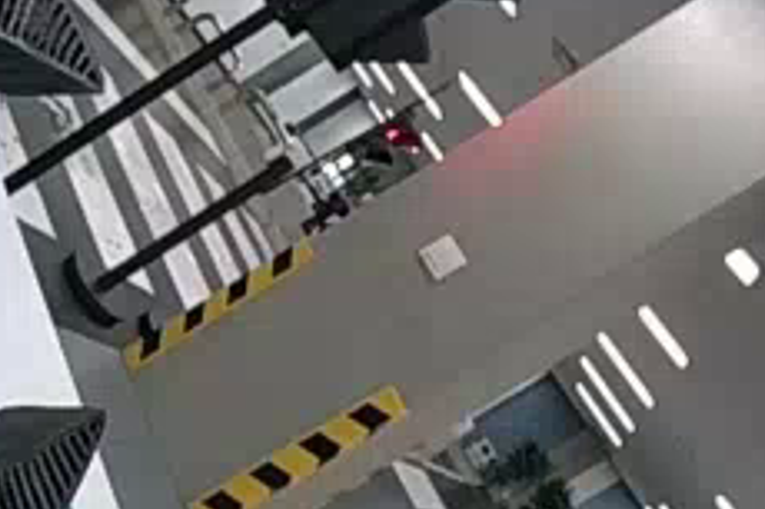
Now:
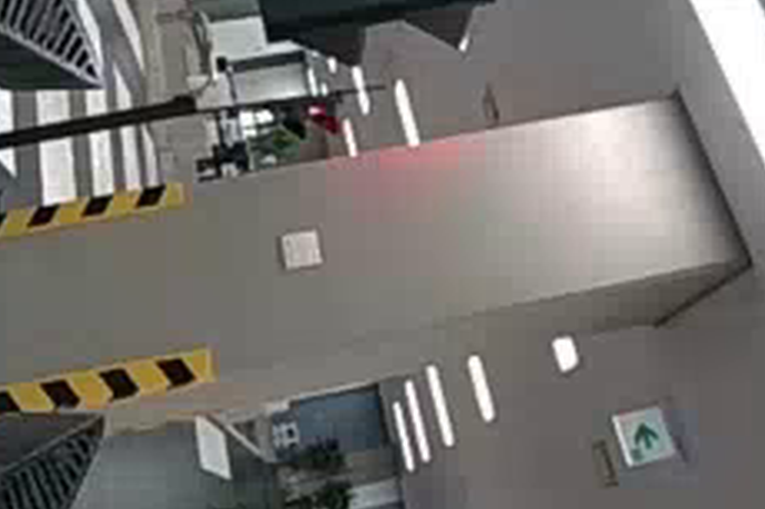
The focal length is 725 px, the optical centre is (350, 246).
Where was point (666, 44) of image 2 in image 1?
out of view
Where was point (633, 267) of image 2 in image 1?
out of view
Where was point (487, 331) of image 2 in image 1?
[653, 270]
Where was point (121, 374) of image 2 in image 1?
[320, 437]
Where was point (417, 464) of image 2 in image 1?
[623, 437]
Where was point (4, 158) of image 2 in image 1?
[139, 279]
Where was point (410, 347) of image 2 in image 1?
[583, 315]
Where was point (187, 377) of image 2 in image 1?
[382, 418]
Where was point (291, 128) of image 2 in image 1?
[376, 158]
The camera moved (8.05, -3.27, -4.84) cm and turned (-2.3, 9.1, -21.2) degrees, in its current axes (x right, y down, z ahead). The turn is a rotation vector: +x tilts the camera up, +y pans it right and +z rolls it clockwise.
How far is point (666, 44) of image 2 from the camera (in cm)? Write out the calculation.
Same point in image 1: out of view, so can't triangulate
Depth by eye ~ 278.9 cm
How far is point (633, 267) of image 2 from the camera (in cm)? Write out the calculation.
Same point in image 1: out of view, so can't triangulate
Depth by eye ~ 249.2 cm
